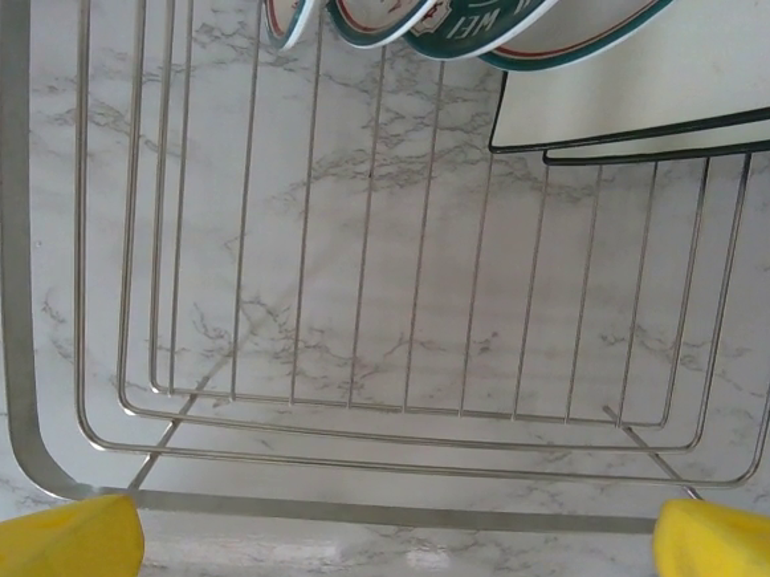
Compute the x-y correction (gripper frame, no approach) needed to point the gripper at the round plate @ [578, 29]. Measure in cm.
It's 6.7 cm right and 9.1 cm up in the gripper's frame.

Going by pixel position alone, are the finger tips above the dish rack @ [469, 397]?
No.

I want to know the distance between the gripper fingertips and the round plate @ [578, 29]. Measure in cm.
Distance is 19.1 cm.

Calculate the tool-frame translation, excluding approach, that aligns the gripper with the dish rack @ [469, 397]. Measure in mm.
The alignment correction needed for the dish rack @ [469, 397] in the gripper's frame is 41 mm right and 95 mm down.

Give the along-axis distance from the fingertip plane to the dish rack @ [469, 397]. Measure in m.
Around 0.190 m forward.

